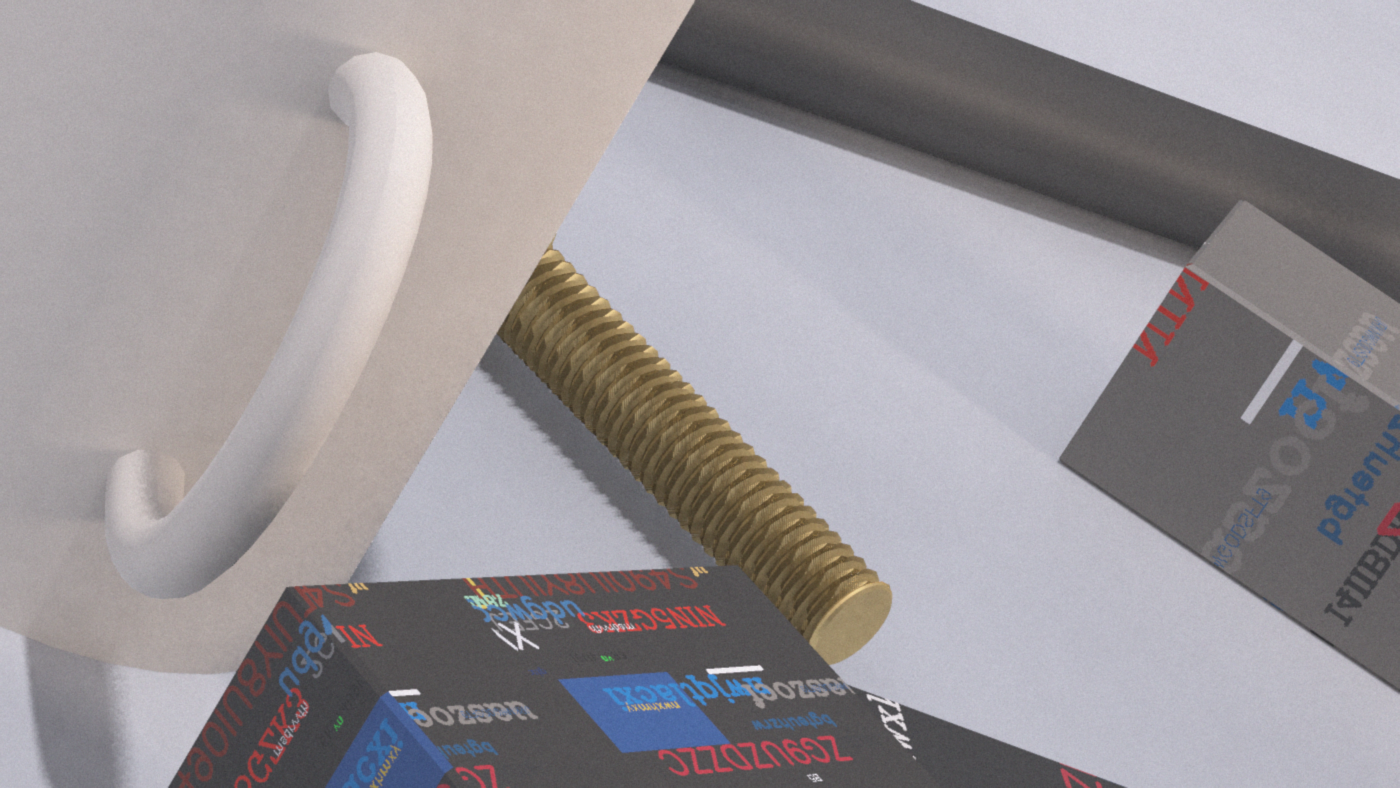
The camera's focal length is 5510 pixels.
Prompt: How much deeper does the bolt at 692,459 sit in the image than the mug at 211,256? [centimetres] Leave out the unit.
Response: 12.6

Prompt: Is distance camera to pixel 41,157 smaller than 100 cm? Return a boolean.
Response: true

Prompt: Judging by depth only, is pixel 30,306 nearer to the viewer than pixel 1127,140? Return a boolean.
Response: true

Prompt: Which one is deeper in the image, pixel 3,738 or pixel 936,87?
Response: pixel 936,87

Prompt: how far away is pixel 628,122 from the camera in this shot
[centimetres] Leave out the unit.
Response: 93.1

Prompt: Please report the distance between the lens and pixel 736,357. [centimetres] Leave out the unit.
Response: 87.7

